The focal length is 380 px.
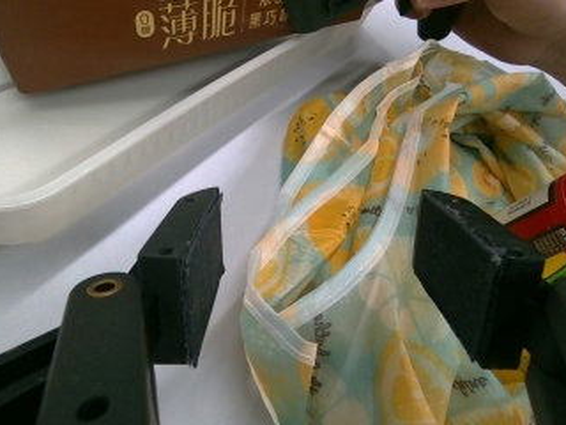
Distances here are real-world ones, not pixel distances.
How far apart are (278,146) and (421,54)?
10.7 centimetres

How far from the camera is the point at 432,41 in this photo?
23.9 centimetres

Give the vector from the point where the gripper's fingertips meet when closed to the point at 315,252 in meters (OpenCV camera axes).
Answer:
(0.002, 0.008, 0.026)

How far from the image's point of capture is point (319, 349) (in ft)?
0.392

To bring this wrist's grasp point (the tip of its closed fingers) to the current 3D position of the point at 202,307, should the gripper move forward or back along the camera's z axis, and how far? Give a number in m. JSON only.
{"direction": "back", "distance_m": 0.029}

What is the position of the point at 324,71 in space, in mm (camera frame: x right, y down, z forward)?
(29, -100, 271)

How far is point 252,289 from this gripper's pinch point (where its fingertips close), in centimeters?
2.8

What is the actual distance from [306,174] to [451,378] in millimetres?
94

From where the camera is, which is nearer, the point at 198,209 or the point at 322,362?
the point at 198,209

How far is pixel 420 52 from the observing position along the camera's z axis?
23.3cm

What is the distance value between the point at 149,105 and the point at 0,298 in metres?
0.109

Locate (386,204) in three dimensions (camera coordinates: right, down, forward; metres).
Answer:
(0.039, -0.003, 0.146)

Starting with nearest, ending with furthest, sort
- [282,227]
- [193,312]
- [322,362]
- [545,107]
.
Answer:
[193,312], [322,362], [282,227], [545,107]

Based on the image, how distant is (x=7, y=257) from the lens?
13.6 cm

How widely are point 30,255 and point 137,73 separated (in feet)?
0.355

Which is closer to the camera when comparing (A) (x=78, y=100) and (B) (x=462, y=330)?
(B) (x=462, y=330)

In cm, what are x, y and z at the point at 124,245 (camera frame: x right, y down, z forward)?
(-6.5, 1.3, 15.6)

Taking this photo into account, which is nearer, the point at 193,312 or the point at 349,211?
the point at 193,312

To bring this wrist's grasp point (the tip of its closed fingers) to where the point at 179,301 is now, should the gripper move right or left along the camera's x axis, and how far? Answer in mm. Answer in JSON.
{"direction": "left", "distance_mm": 29}

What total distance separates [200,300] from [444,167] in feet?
0.337

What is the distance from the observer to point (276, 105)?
0.768 ft

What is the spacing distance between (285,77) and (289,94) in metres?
0.012

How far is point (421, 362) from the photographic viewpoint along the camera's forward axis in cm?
11.3

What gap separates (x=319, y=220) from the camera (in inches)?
5.83

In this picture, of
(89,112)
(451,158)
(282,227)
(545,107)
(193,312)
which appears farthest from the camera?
(451,158)

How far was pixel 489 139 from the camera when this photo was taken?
0.978ft

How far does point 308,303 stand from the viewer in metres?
0.124
